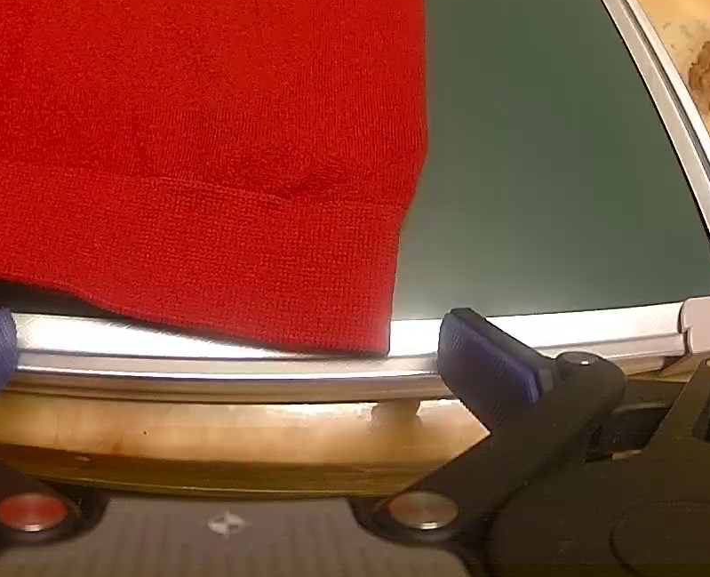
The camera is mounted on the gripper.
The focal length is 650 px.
For this image, determine the depth of the spot at pixel (235, 204). I need it in mm. Answer in JSON.
Answer: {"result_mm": 175}
For this image, determine the depth of the spot at pixel (228, 76). I need it in mm. Answer in JSON.
Answer: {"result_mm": 199}
For this image, determine the depth of the spot at pixel (420, 149). I need it in mm. Answer in JSON.
Answer: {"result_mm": 198}
For this image, determine the depth of the spot at pixel (685, 249). I need it in mm. Answer in JSON.
Answer: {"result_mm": 203}
